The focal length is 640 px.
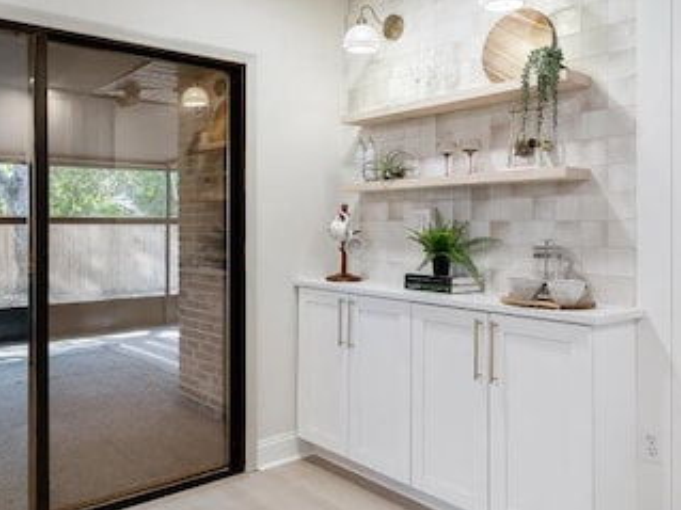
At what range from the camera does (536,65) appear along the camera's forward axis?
2529 mm

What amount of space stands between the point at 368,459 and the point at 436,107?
1695mm

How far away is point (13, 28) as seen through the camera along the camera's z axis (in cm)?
259

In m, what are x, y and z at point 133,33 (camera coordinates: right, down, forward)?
(-0.96, -1.02, 2.89)

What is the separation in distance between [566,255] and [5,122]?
2.39 m

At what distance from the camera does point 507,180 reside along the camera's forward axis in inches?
105

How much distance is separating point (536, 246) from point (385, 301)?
722 millimetres

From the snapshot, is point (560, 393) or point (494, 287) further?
point (494, 287)

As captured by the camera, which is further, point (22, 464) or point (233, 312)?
point (233, 312)

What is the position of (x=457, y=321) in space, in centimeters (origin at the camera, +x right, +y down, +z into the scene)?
(48, 27, 269)

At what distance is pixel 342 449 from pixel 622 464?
133 cm

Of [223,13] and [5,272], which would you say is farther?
[223,13]

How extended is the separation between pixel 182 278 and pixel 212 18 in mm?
1319

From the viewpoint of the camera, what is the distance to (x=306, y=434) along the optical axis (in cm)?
349

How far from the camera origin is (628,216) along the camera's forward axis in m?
2.53

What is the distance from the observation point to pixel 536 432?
7.98 feet

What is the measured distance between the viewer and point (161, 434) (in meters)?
3.20

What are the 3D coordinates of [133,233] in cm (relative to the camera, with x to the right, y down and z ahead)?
(-98, -10, 300)

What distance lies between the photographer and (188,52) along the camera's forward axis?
10.1 ft

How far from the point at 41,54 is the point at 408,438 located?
2.31 meters

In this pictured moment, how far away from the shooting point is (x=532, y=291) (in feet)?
8.38
